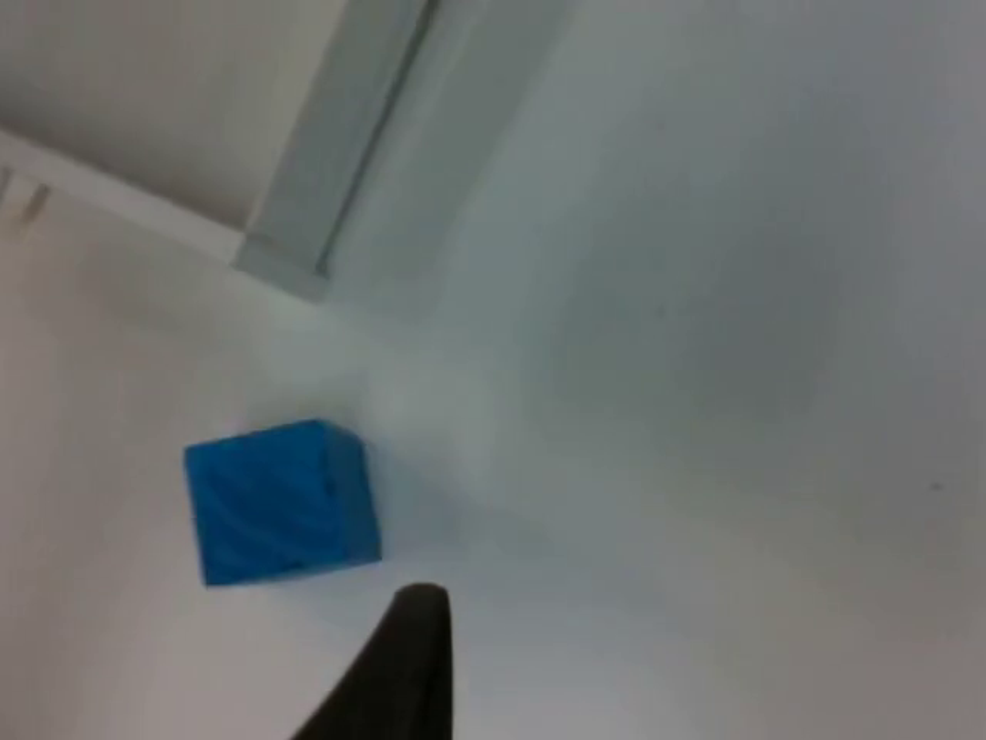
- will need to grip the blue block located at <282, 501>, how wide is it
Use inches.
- 2.5 in
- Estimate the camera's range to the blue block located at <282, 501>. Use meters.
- 0.317 m
